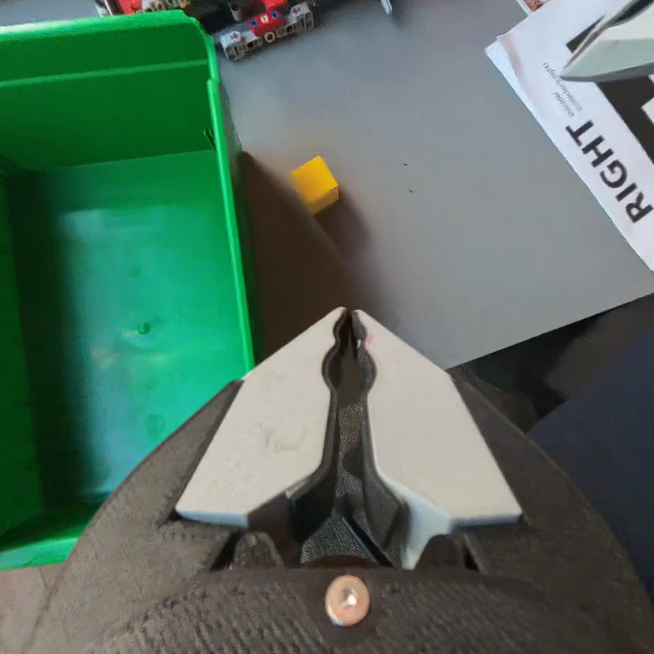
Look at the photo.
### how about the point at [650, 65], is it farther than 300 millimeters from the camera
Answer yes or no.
no

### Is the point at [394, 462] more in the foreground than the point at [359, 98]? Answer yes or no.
yes

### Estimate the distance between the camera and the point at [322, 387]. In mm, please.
93

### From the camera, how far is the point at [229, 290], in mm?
292

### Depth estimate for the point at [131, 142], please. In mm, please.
283

